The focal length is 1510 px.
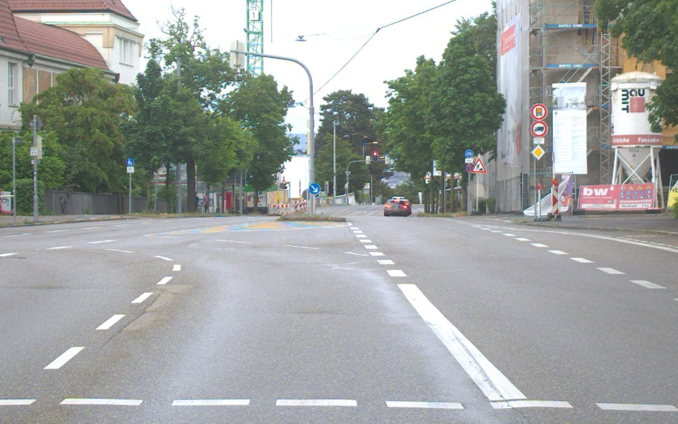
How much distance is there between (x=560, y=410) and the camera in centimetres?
979

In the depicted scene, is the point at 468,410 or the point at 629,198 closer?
the point at 468,410

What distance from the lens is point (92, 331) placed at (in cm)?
1435

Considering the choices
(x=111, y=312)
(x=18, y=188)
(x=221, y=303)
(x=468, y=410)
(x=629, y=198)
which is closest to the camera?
(x=468, y=410)

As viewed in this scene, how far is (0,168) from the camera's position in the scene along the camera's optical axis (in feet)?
223

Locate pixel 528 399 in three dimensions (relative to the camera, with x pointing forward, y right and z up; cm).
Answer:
(1022, 128, -126)

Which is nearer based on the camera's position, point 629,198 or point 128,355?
point 128,355

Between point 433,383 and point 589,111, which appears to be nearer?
point 433,383

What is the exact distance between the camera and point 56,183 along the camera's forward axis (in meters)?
65.4

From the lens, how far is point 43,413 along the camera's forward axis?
9453 millimetres

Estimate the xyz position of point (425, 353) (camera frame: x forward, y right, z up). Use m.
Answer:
(13.01, 0.74, -1.21)

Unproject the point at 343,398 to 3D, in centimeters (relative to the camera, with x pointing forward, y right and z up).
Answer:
(1021, 3, -125)

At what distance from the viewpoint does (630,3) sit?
52310 mm

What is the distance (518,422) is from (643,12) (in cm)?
3922

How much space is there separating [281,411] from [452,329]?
540 cm

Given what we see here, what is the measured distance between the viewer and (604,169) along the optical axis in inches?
3009

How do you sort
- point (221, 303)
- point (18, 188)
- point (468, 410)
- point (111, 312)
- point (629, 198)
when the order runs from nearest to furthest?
point (468, 410) < point (111, 312) < point (221, 303) < point (18, 188) < point (629, 198)

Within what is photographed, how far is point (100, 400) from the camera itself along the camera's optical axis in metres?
10.1

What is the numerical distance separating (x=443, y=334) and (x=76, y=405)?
17.1 ft

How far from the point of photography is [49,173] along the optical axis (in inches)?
2654

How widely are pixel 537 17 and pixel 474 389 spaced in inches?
2660

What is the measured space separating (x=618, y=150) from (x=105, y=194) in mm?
26748

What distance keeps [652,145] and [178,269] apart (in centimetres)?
5029
